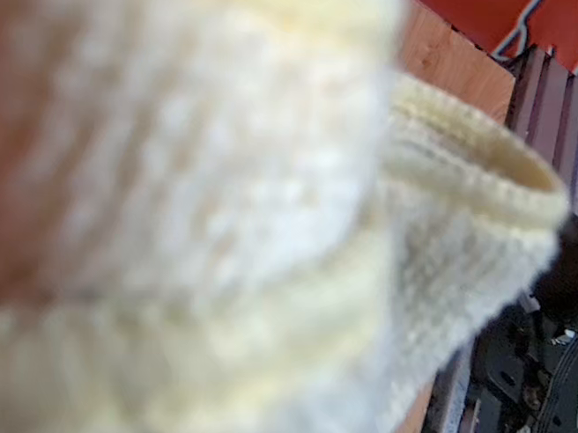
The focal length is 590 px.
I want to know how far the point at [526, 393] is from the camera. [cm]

Depth: 43.9 cm.

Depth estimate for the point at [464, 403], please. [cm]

41.9 cm.

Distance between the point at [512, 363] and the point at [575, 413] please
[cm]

Around 5.0 cm, point to point.

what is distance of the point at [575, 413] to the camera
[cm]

It's roughly 46.2 cm from the lens.

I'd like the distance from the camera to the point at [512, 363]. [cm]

Around 45.1 cm.

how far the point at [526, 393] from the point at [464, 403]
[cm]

approx 4.5 cm

